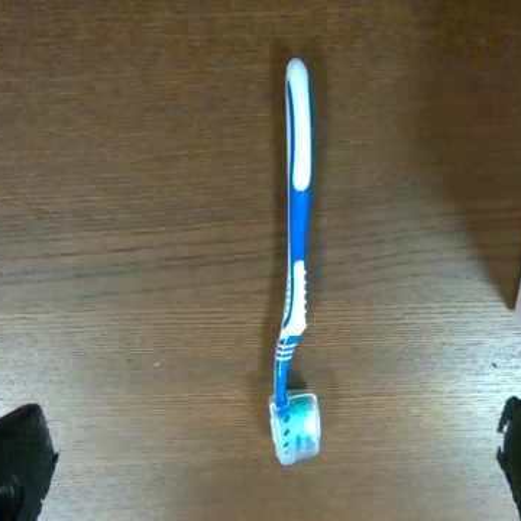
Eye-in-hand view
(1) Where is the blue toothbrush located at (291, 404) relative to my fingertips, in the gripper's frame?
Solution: Right by 0.2 in / down by 3.7 in / forward by 4.2 in
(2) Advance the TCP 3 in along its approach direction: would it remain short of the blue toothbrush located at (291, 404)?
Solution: Yes
